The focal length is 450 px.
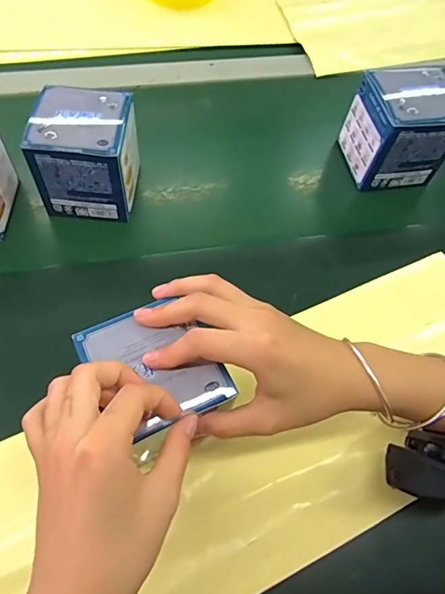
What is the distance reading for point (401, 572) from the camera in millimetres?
332

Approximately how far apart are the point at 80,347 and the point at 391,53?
583mm

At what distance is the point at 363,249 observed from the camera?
1.520 feet

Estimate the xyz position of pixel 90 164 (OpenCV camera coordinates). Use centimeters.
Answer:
(-11.2, -11.2, 37.1)

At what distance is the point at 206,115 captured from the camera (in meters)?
0.56

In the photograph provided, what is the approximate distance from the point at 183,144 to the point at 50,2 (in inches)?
10.90

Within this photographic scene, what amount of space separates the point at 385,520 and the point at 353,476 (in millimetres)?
35

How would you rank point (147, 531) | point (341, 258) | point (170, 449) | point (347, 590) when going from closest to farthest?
point (147, 531), point (170, 449), point (347, 590), point (341, 258)

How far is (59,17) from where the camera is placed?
58.4 centimetres

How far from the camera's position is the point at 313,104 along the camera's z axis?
60.1 centimetres

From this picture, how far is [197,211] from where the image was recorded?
62.0 centimetres

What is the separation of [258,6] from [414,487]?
24.87 inches

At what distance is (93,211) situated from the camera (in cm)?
42.8

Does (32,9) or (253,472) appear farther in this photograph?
(32,9)

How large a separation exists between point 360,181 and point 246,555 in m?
0.36

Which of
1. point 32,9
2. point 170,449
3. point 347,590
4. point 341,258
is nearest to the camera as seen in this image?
point 170,449

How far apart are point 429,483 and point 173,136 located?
0.46 metres

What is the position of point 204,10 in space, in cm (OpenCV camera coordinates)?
(-2.6, -41.7, 63.2)

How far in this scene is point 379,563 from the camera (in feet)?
1.09

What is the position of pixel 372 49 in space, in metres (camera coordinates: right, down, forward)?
(0.201, -0.332, 0.595)

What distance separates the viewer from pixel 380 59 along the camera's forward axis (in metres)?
0.59

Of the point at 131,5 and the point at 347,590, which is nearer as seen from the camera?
the point at 347,590

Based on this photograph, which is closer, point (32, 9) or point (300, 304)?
point (300, 304)
